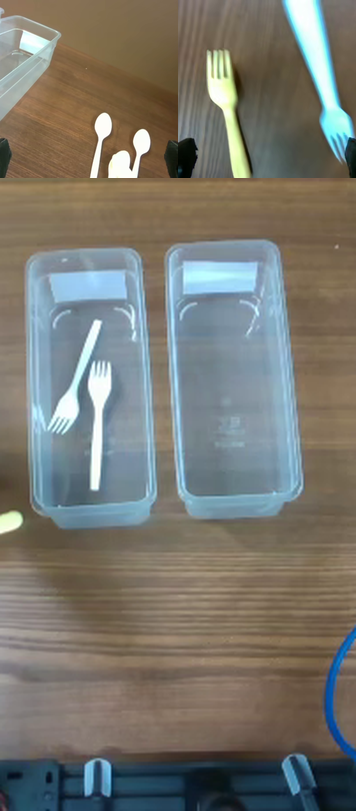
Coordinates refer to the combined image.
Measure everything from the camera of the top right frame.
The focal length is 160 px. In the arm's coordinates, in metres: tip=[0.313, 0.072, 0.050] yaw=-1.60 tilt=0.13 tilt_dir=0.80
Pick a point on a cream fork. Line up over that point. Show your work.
Cream fork: pixel (226, 107)
Spot straight below the gripper: (277, 101)
Offset right in the image ≈ -0.047 m
Offset up in the image ≈ -0.004 m
Image right, in the arm's axes = (cos(yaw), sin(yaw)) = (cos(-1.60), sin(-1.60)) = (-0.029, -1.000)
Image up, in the arm's axes = (-sin(yaw), cos(yaw)) = (1.000, -0.029)
Move = offset right × image right + offset up × image up = -0.047 × (-0.029, -1.000) + (-0.004) × (1.000, -0.029) = (-0.003, 0.047) m
Goal = tip + move = (0.313, 0.072) + (-0.003, 0.047) = (0.310, 0.119) m
Length of the move = √((-0.003)² + 0.047²) = 0.047 m
Already lined up (within 0.02 m)? 0.047 ≥ 0.02, so no
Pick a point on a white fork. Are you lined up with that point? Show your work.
White fork: pixel (318, 69)
Spot straight below the gripper: (277, 101)
Offset right in the image ≈ 0.034 m
Offset up in the image ≈ 0.033 m
Image right, in the arm's axes = (cos(yaw), sin(yaw)) = (cos(-1.60), sin(-1.60)) = (-0.029, -1.000)
Image up, in the arm's axes = (-sin(yaw), cos(yaw)) = (1.000, -0.029)
Move = offset right × image right + offset up × image up = 0.034 × (-0.029, -1.000) + 0.033 × (1.000, -0.029) = (0.032, -0.035) m
Goal = tip + move = (0.313, 0.072) + (0.032, -0.035) = (0.345, 0.037) m
Length of the move = √(0.032² + (-0.035)²) = 0.047 m
Lined up (within 0.02 m)? 0.047 ≥ 0.02, so no
